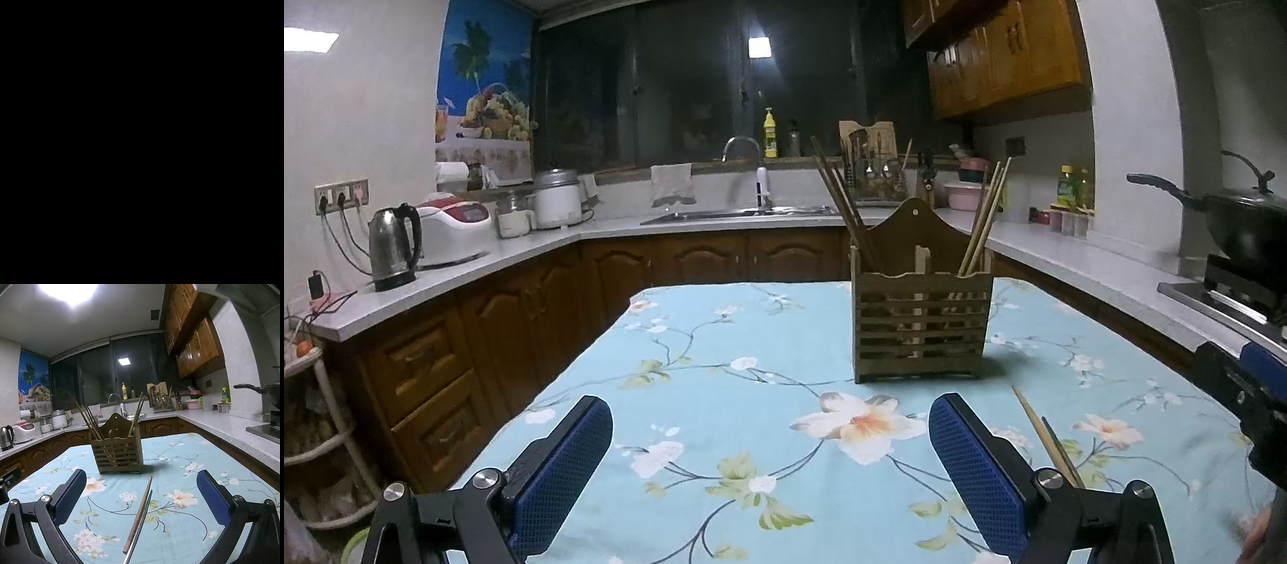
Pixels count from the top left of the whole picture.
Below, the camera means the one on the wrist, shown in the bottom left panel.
From the lens, the slatted wooden utensil holder at (117, 454) is about 0.38 m away.
In the real scene, the surface at (99, 359) and the slatted wooden utensil holder at (117, 454) are separated by 2.22 m, point to point.
The distance separating the surface at (131, 448) and the surface at (197, 395) is roughly 1.58 m.
The depth of the surface at (99, 359) is 2.09 m.
